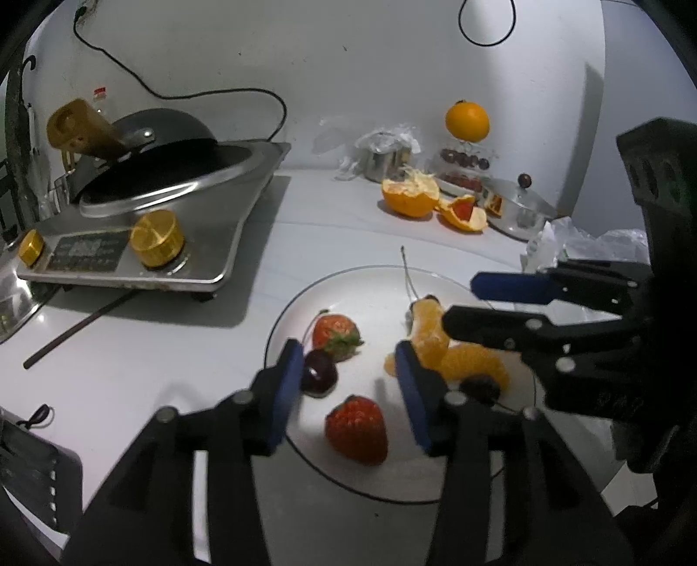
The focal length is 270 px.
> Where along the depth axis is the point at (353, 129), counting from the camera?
The point at (353, 129) sits about 54.4 cm away.
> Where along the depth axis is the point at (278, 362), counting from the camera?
The point at (278, 362) sits about 10.1 cm away.
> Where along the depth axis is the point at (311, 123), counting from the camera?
The point at (311, 123) sits about 52.2 cm away.
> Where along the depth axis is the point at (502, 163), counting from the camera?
The point at (502, 163) sits about 64.0 cm away.
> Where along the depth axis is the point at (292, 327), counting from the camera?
The point at (292, 327) sits about 17.9 cm away.
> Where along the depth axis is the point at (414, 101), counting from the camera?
The point at (414, 101) sits about 51.3 cm away.
